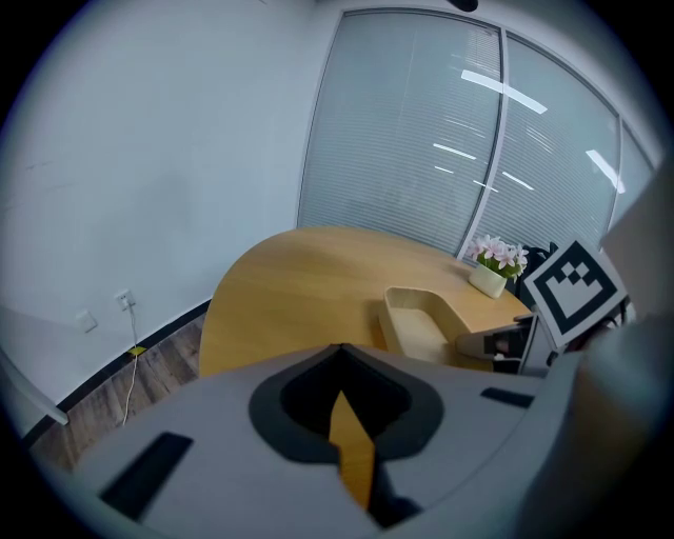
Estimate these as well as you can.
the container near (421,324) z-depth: 22.9 cm
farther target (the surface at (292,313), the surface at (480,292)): the surface at (480,292)
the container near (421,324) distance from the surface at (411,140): 88.2 cm
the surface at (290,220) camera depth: 106.1 cm
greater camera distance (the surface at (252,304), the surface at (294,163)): the surface at (294,163)
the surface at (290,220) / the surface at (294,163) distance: 38.0 cm
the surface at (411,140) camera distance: 63.4 cm
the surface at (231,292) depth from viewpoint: 20.7 cm
